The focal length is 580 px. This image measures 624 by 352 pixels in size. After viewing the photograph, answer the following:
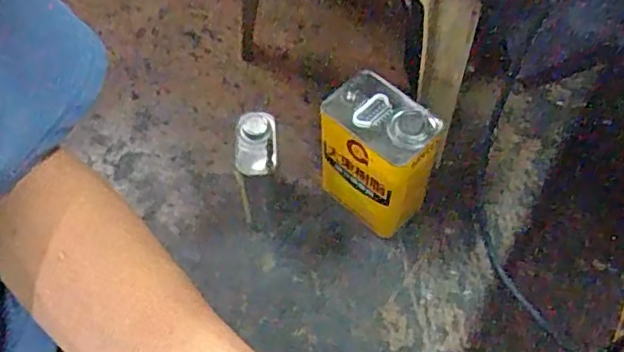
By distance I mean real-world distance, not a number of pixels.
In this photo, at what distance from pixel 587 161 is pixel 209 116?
703mm

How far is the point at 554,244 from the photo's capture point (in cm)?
97.7

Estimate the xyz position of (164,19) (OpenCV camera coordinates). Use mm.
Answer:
(-333, -353, 1320)

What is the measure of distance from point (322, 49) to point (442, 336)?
1.976 feet

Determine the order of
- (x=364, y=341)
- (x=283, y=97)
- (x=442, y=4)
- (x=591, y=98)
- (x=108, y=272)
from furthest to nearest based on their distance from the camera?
(x=283, y=97), (x=591, y=98), (x=364, y=341), (x=442, y=4), (x=108, y=272)

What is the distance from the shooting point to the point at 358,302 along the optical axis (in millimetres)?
934

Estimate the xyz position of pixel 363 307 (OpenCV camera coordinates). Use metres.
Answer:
(0.082, 0.209, 0.930)

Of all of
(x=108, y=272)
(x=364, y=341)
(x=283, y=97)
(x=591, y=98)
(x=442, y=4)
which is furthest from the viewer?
(x=283, y=97)

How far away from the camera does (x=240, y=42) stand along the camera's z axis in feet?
4.033

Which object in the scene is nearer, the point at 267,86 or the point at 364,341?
the point at 364,341

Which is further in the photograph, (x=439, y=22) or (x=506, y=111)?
(x=506, y=111)

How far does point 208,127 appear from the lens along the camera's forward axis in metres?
1.138

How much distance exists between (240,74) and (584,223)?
2.324 feet

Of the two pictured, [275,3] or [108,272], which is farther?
[275,3]

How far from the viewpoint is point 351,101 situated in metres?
0.877

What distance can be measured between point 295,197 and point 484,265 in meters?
0.342

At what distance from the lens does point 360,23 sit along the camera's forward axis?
1.094m

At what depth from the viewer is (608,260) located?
95.0cm

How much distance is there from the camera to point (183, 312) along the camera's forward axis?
28.7cm

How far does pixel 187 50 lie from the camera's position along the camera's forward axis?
125.1 centimetres

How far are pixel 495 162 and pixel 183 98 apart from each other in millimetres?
624

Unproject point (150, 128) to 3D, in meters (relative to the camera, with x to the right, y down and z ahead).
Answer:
(-0.319, -0.094, 1.155)

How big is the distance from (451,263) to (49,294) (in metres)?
0.769
